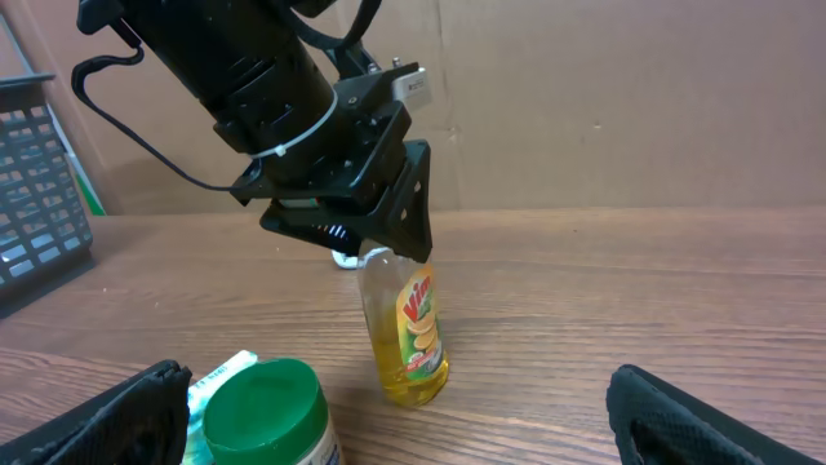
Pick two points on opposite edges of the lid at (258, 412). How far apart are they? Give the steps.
Physical span ≈ 6.7 cm
Endpoints: (205, 412), (327, 412)
Span in the image = 327 − 205 = 122 px
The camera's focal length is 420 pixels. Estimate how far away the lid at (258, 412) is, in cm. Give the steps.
Distance = focal length × physical span / span in the image = 420 × 6.7 / 122 = 23.1 cm
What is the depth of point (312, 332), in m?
0.422
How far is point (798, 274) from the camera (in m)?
0.393
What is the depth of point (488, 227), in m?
0.577
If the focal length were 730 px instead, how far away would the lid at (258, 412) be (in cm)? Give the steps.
Distance = focal length × physical span / span in the image = 730 × 6.7 / 122 = 40.1 cm
